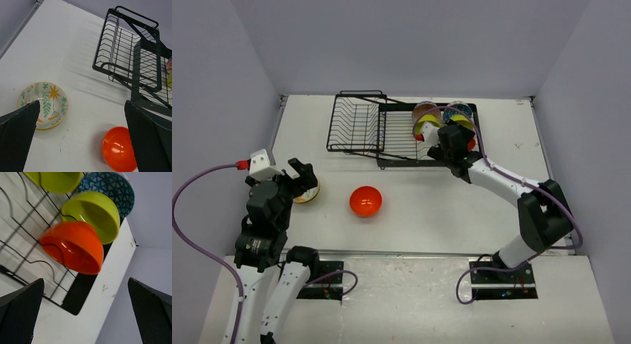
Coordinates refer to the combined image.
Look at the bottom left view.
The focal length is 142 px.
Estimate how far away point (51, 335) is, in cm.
31.5
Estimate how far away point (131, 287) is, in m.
0.135
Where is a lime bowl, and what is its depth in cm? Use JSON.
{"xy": [93, 213], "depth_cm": 27.5}
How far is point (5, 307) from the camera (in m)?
0.078
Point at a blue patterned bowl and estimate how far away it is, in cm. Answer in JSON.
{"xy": [113, 188], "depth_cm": 30.2}
